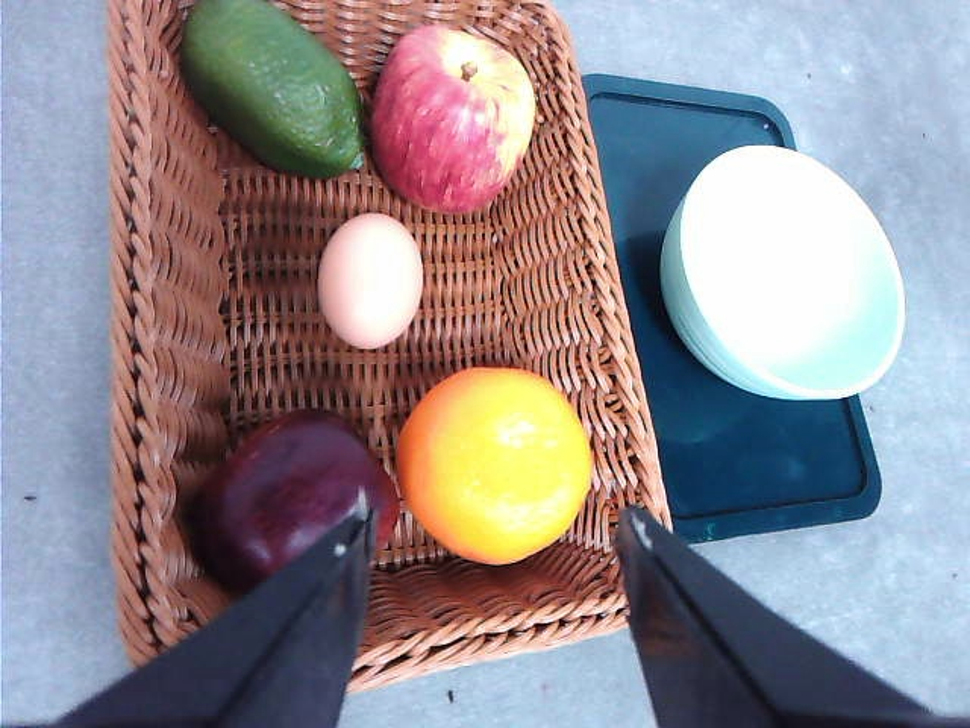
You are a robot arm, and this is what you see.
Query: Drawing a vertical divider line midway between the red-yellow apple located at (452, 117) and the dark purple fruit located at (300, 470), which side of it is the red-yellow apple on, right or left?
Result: Right.
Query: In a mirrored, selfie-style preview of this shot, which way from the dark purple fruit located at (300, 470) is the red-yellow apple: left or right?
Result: Left.
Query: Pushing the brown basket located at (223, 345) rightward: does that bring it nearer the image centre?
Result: Yes.
